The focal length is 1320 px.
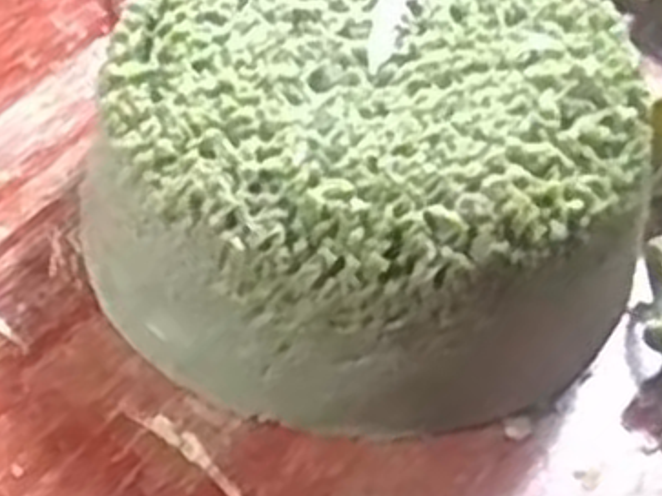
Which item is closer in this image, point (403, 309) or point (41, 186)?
point (403, 309)

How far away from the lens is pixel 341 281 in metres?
0.22

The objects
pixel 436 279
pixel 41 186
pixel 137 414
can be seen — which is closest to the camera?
pixel 436 279

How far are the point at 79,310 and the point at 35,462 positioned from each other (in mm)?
34

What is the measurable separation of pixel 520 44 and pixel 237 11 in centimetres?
5.4

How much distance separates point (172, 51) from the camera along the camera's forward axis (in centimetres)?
24.7

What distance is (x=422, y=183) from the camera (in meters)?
0.22

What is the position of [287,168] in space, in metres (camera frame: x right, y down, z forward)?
(-0.007, -0.013, 0.225)

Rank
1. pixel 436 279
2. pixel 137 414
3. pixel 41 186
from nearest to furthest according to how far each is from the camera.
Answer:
pixel 436 279, pixel 137 414, pixel 41 186

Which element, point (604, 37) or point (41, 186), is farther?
point (41, 186)

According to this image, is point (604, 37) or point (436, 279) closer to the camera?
point (436, 279)

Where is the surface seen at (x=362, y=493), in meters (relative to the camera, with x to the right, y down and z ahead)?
(0.006, 0.044, 0.236)

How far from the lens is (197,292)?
0.759ft

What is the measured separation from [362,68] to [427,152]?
0.080 feet

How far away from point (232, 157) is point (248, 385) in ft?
0.14

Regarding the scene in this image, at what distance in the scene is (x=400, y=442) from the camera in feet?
0.80

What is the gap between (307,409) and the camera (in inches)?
9.42

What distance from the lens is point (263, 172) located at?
22.5 centimetres

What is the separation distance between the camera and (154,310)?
0.24m

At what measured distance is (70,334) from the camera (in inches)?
10.04

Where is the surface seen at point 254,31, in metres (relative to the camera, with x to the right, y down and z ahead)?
(-0.014, -0.040, 0.249)

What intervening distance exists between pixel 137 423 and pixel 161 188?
46 millimetres

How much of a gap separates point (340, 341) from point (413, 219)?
0.03 meters
